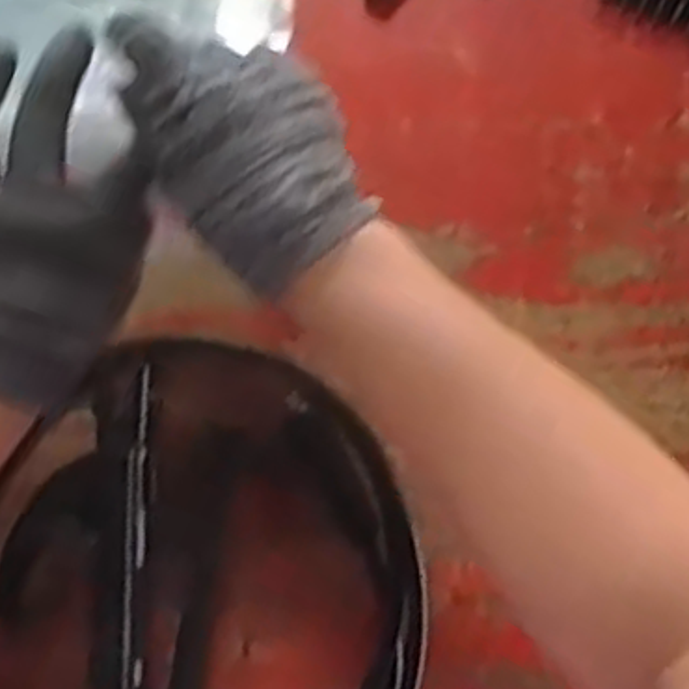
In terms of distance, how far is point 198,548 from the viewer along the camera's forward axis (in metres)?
0.543

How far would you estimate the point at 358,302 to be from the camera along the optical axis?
0.410 m

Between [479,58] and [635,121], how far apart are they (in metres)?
0.096

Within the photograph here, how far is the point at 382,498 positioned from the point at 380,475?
11mm

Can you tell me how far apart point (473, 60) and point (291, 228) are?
23.7 centimetres

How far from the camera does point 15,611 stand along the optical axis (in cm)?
55.1

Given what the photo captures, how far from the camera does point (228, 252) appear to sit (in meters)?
0.428

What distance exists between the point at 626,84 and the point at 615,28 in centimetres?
3.5

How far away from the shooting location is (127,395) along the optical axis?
1.793ft

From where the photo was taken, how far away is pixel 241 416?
0.550 m

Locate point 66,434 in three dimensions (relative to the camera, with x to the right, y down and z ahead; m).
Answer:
(-0.137, 0.043, 0.561)

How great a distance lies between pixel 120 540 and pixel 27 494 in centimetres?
5.9

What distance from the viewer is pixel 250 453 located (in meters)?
0.550

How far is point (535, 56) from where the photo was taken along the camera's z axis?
0.601 meters

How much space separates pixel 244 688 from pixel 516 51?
0.364 meters

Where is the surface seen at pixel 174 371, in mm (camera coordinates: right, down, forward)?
(-83, 12, 550)

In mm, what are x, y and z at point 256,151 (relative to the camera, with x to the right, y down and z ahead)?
(-34, -74, 414)

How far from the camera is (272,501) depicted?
0.552 m
